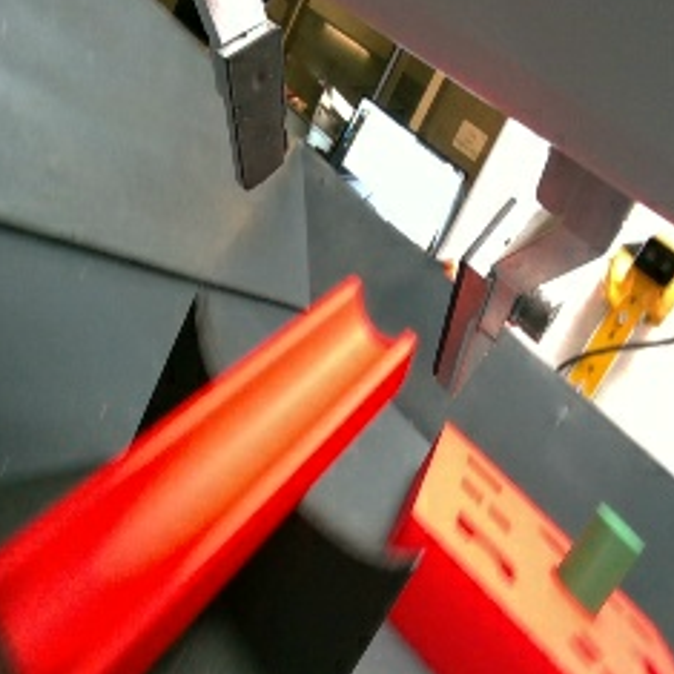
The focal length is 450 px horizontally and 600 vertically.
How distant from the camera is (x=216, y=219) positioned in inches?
18.60

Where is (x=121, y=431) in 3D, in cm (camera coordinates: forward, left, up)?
(22.3, 10.9, -3.6)

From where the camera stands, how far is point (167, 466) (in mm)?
143

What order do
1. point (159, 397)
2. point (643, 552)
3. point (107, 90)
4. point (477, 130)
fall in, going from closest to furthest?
point (159, 397) < point (107, 90) < point (643, 552) < point (477, 130)

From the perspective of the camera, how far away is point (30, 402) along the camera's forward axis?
197 mm

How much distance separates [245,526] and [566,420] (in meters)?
0.490

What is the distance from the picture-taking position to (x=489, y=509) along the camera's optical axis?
345 mm

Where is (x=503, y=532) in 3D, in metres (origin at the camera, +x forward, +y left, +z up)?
(0.322, -0.119, -0.105)

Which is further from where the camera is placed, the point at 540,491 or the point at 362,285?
the point at 362,285

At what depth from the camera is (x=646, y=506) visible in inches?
18.99

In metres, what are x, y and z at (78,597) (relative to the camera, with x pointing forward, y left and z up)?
(0.122, 0.072, -0.055)

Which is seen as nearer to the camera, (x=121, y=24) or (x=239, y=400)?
(x=239, y=400)

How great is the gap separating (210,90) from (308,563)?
0.453 m

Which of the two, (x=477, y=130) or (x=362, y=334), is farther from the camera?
(x=477, y=130)

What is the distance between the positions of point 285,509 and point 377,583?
0.036m

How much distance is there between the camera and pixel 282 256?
590 mm

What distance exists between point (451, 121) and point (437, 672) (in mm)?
5572

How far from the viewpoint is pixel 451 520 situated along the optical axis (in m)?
0.274

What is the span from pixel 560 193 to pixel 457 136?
5585mm

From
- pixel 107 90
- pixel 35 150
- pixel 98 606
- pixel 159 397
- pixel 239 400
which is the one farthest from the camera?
pixel 107 90

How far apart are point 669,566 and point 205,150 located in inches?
22.95

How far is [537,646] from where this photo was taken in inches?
9.03

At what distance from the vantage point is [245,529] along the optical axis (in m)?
0.134
